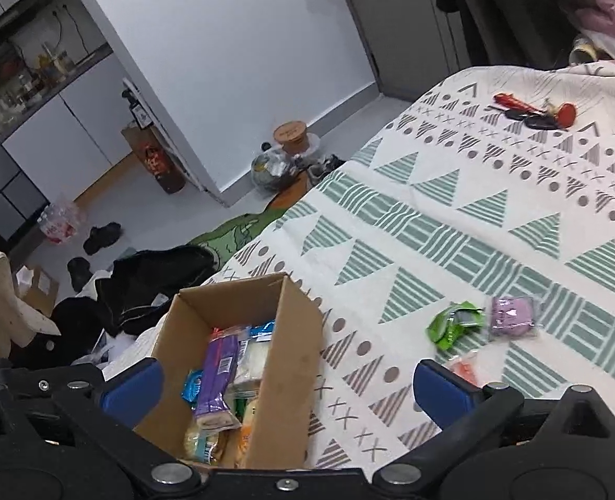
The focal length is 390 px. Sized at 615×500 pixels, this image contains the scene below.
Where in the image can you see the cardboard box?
(235, 367)

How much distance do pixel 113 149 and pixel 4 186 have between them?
3.418 ft

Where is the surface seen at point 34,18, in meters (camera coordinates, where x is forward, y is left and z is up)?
(1.902, 1.904, 1.694)

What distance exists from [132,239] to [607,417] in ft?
6.27

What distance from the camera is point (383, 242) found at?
50.7cm

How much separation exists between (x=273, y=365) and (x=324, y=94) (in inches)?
60.53

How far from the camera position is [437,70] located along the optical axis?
1.42 metres

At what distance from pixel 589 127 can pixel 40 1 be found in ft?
9.74

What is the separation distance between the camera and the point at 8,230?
96.34 inches

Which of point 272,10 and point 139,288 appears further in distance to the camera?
point 272,10

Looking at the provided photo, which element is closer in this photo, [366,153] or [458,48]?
[366,153]

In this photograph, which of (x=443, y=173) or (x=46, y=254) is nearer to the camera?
(x=443, y=173)

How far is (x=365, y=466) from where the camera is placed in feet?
1.04

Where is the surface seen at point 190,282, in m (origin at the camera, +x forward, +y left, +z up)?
(1.126, 0.347, -0.097)

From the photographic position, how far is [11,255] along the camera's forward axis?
2.44 meters

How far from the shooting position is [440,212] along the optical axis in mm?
498

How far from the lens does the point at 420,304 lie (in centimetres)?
42.2

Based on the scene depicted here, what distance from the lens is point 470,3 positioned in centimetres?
67.2
